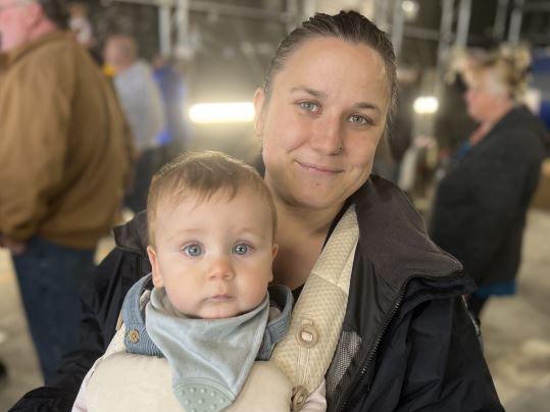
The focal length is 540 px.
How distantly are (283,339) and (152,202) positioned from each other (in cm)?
37

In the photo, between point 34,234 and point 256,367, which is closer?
point 256,367

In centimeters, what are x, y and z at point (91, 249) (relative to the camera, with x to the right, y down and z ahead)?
(-83, 20, 251)

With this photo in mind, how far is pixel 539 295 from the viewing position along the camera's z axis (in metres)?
4.47

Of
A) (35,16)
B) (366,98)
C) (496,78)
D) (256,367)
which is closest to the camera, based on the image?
(256,367)

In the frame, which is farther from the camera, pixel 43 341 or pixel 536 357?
pixel 536 357

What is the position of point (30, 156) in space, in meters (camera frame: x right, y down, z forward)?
(-0.96, -0.19, 2.17)

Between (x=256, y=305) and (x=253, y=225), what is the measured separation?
0.15 m

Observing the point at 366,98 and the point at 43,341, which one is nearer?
the point at 366,98

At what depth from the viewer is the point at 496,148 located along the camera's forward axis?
2.50 metres

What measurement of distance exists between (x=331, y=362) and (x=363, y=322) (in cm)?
10

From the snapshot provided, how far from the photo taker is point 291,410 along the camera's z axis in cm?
95

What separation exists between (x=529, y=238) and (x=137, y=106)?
4524 millimetres

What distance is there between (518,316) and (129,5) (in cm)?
454

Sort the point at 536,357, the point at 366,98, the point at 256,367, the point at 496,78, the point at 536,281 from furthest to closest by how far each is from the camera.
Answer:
the point at 536,281, the point at 536,357, the point at 496,78, the point at 366,98, the point at 256,367

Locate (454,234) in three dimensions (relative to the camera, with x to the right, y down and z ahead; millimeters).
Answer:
(851, 133, 2535)

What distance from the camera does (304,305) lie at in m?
1.05

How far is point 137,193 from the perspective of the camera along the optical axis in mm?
4969

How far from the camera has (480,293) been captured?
266cm

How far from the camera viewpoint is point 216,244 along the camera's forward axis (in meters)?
1.00

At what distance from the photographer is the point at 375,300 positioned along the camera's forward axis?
1047 mm

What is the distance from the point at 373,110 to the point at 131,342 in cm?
68

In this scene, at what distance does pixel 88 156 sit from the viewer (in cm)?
240
